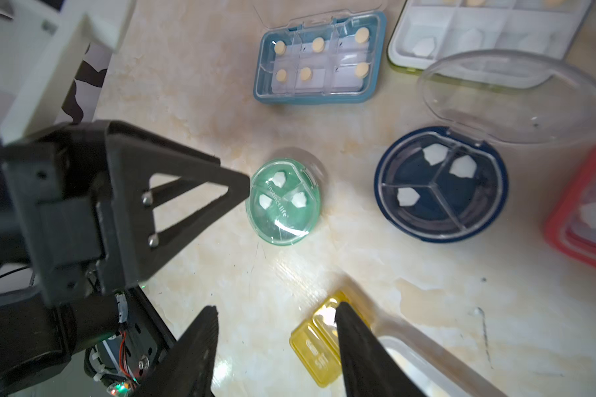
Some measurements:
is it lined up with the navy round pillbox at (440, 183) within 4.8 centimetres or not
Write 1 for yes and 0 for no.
0

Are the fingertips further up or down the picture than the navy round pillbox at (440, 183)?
down

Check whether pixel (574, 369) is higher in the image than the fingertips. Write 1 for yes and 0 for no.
0

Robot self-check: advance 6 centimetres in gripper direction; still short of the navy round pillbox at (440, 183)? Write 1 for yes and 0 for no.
1

